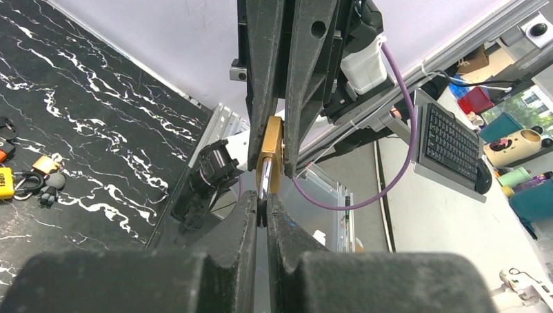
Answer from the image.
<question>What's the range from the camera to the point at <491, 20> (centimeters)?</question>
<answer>It's roughly 60.1 centimeters from the lens.</answer>
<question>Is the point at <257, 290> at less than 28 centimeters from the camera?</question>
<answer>nope</answer>
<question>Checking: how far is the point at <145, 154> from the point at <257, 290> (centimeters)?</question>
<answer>That's roughly 37.6 centimeters.</answer>
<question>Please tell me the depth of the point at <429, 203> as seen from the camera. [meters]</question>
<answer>The camera is 2.555 meters from the point at <429, 203>.</answer>
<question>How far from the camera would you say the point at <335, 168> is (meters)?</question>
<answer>Approximately 2.614 meters.</answer>
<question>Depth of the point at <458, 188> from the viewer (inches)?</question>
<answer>I'd say 30.5 inches.</answer>
